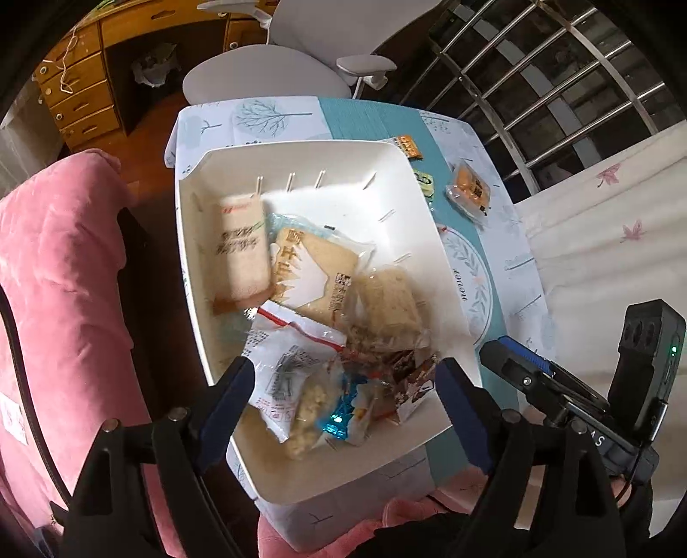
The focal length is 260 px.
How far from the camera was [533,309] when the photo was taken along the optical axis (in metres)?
0.460

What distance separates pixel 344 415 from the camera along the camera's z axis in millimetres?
252

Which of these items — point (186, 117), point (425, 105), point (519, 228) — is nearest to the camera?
point (186, 117)

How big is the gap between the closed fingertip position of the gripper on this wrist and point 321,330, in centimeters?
8.0

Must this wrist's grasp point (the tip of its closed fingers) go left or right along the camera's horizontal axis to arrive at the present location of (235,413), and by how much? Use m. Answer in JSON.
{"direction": "left", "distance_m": 0.041}

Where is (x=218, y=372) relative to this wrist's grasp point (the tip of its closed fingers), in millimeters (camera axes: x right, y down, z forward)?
(-98, 30, 58)

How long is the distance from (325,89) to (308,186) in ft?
1.899

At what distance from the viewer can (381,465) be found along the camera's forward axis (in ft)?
0.634

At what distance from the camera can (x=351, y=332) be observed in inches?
10.39

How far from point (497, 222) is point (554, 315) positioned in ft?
0.896

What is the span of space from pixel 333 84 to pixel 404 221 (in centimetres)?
68.0

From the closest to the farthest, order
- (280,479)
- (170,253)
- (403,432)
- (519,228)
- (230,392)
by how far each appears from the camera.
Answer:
(230,392)
(280,479)
(403,432)
(519,228)
(170,253)

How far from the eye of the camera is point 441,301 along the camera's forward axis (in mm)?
284

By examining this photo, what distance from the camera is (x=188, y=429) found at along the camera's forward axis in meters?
0.066

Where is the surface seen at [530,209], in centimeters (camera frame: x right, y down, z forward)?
(42.9, -18.8, 47.4)

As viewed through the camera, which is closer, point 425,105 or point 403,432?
point 403,432

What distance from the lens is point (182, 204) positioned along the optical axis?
7.41 inches

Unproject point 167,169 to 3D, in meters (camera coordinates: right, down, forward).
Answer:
(-0.737, -0.516, 0.851)

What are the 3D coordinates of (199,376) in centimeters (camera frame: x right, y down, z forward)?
(-46.9, 27.9, 74.8)

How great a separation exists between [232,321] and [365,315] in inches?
5.34

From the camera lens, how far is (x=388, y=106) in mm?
428

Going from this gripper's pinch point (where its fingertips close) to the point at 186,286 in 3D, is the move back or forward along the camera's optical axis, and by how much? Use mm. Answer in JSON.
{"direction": "forward", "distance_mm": 42}

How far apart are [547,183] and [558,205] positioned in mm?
122

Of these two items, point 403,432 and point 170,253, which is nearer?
point 403,432

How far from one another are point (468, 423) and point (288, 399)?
0.534ft

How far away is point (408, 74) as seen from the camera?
0.695 metres

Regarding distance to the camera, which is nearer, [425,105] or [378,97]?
[425,105]
